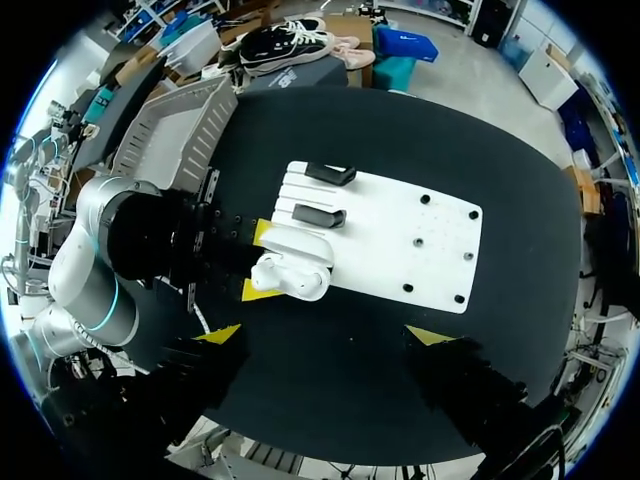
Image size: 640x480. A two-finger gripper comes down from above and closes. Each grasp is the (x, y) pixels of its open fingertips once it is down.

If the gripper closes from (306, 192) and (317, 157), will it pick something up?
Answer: Yes

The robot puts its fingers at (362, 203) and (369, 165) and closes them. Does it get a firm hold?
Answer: No

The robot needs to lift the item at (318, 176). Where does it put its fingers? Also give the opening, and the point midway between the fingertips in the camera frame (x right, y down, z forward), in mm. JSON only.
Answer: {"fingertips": [[327, 192], [335, 164]], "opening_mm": 44, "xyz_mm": [10, -99, 273]}

